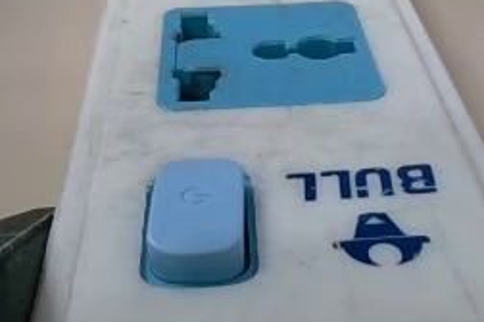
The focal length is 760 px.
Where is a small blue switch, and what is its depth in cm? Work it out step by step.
Location: (198, 198)
Edges: (146, 222), (246, 222)
Size in the image = 246 − 146 = 100 px
Real size ≈ 1.0 cm
Distance from the camera = focal length × real size / size in the image = 760 × 1.0 / 100 = 7.6 cm
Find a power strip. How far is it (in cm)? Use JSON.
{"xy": [300, 290], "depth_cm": 7.5}
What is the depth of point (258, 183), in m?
0.088
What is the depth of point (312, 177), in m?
0.089
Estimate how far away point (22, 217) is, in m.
0.093
